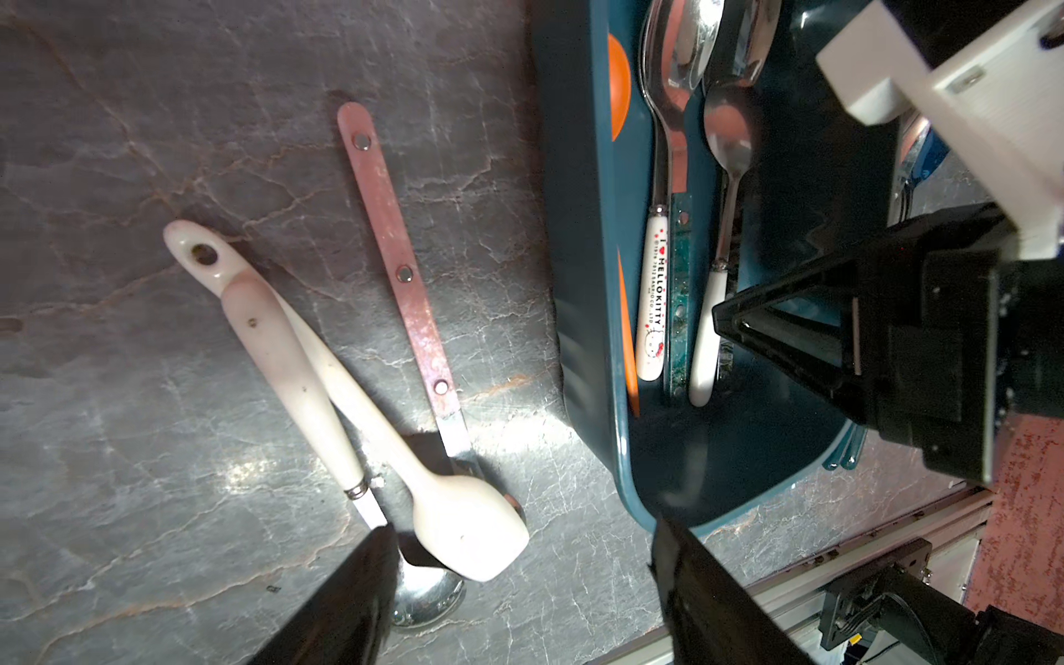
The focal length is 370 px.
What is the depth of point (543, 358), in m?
0.190
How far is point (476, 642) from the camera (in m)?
0.205
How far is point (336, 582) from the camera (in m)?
0.073
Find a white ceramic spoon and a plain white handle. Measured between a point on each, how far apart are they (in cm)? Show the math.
White ceramic spoon: pixel (471, 530), depth: about 15.8 cm
Plain white handle: pixel (707, 340), depth: about 21.8 cm
Difference across the image: about 14.8 cm
Depth difference = 21.8 - 15.8 = 6.0 cm
Distance = sqrt(difference across the image^2 + depth difference^2) = sqrt(14.8^2 + 6.0^2) = 16.0 cm
